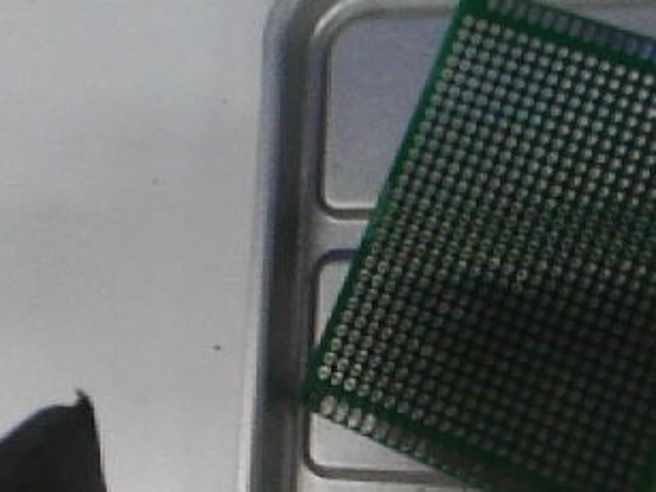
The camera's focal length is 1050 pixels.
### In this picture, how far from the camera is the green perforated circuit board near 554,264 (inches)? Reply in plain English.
I'd say 6.9 in.

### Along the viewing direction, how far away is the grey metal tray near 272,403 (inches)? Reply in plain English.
It's 7.3 in away.

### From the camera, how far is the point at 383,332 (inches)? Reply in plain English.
7.2 in, roughly.

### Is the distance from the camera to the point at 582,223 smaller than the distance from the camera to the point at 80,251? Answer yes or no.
Yes.

